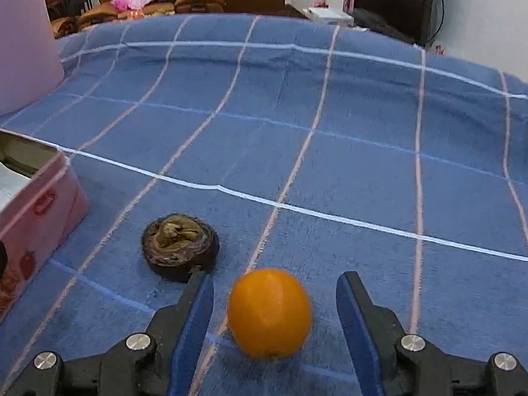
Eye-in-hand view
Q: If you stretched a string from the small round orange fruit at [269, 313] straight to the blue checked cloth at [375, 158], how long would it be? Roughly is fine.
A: 6 inches
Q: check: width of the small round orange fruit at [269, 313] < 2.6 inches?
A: Yes
